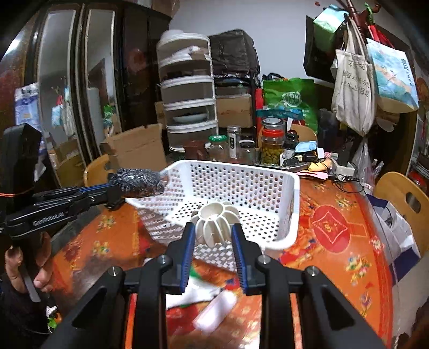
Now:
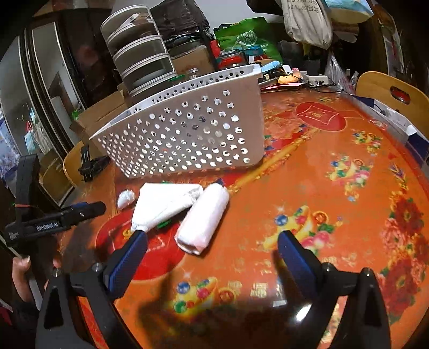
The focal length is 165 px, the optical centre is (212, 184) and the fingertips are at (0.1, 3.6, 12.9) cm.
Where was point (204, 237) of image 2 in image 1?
[214, 327]
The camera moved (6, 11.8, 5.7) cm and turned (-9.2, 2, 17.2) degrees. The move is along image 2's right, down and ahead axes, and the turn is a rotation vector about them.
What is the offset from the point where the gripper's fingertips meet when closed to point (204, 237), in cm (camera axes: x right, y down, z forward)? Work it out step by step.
Match in image 1: (214, 327)
Lens distortion: too large to triangulate
Depth by eye ≈ 14.3 cm
Right of the camera ≈ -0.7 cm
Down from the camera ≈ 4.8 cm
From the fingertips = (right, down, depth) − fingertips = (-0.7, 4.8, 14.3) − (0.1, 3.6, 12.9) = (-0.8, 1.2, 1.4) cm
Would the fingertips close on that exact spot? maybe
